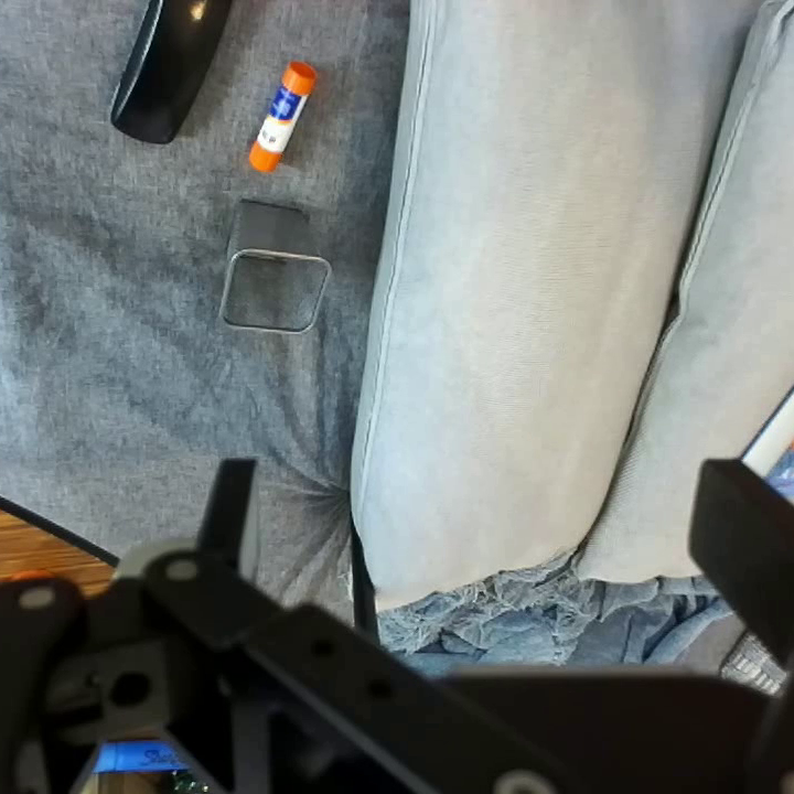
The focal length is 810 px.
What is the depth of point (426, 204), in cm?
70.2
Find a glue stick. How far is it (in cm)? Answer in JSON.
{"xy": [292, 92], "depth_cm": 72.3}
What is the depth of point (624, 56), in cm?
62.1
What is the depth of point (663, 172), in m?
0.683
